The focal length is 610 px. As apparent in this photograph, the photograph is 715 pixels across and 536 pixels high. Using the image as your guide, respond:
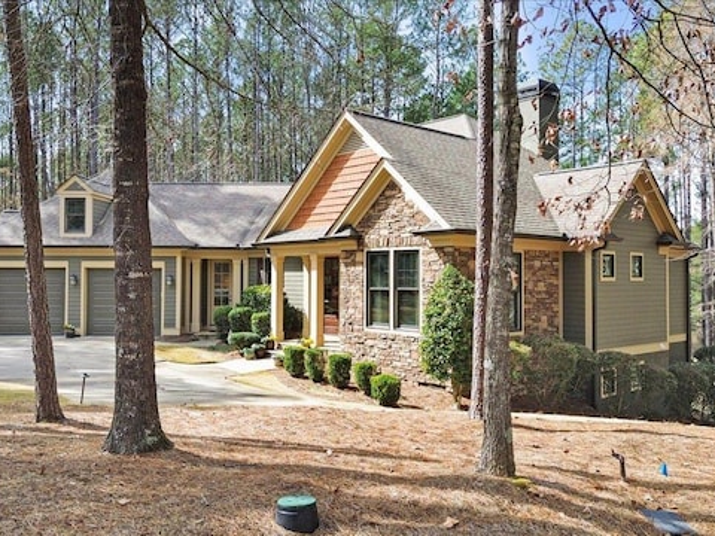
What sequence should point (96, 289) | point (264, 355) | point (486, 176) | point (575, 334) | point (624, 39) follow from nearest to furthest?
point (624, 39)
point (486, 176)
point (575, 334)
point (264, 355)
point (96, 289)

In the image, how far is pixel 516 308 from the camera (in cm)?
1256

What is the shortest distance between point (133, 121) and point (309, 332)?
10455mm

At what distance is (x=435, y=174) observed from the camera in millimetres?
13090

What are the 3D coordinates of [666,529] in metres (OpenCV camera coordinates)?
(2.07, 1.75, 4.10)

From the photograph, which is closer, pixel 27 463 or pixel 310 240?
pixel 27 463

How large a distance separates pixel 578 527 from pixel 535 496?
18.0 inches

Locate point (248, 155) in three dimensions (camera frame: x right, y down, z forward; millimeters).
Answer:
(-6022, -6184, 33579)

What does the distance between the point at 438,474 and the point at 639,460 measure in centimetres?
240

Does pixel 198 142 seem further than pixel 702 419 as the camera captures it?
Yes

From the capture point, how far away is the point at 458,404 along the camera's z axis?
34.9 feet

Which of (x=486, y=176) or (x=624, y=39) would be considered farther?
(x=486, y=176)

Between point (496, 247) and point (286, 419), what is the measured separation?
3.88m

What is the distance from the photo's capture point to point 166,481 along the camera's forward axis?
4.40 meters

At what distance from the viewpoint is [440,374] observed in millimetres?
10730

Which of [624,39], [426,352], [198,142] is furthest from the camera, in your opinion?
[198,142]

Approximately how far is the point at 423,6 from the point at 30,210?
20699 mm

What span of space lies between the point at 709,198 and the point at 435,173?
49.6 feet

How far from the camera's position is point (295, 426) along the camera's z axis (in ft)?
23.2

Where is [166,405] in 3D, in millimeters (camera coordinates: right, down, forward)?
(-2793, 2011, 8907)

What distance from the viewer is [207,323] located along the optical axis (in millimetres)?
20347

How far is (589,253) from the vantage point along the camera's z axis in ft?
42.3

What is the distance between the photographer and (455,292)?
10.8m
